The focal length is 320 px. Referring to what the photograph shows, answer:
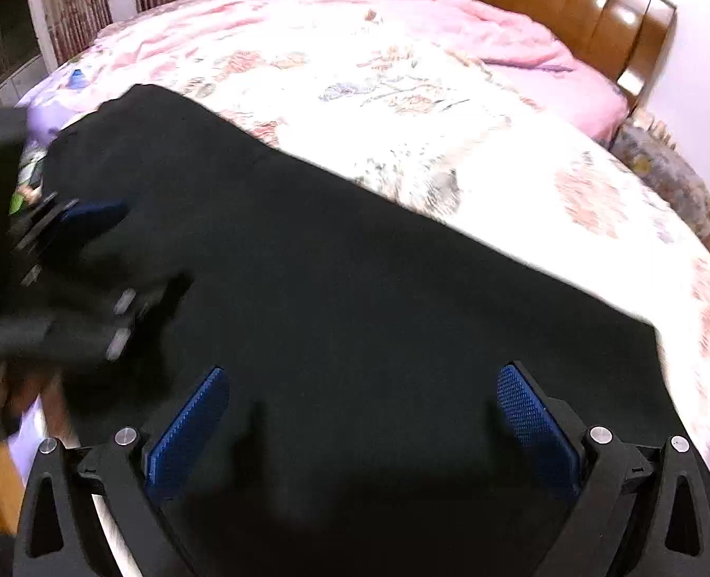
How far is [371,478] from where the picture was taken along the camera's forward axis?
0.388 feet

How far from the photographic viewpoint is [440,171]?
23.0 centimetres

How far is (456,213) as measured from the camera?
210 mm

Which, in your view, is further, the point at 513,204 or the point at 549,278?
the point at 513,204

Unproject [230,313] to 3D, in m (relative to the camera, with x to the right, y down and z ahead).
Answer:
(-0.063, 0.013, 0.157)

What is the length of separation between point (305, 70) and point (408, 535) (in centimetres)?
46.4

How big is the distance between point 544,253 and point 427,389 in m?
0.13

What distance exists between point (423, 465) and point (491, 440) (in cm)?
3.3

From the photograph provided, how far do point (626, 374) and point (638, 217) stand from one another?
0.20 metres

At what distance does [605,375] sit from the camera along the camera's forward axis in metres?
0.13

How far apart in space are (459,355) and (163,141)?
0.939 ft

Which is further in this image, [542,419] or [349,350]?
[349,350]

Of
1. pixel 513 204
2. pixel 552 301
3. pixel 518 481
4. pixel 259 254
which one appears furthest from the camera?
pixel 513 204

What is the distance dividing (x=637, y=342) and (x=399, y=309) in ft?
0.46

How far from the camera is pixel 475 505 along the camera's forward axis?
10.9 centimetres

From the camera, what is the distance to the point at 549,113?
299 millimetres

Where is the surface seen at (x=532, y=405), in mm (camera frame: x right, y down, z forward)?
(53, 36, 82)

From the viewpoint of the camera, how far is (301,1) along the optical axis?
728mm

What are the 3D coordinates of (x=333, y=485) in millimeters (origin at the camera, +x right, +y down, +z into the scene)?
(-10, 82, 117)

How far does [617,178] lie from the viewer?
0.25 m

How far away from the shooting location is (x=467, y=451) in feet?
0.40

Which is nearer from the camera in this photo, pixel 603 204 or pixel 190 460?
pixel 190 460

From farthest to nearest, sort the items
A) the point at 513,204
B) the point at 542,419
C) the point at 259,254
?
1. the point at 513,204
2. the point at 259,254
3. the point at 542,419
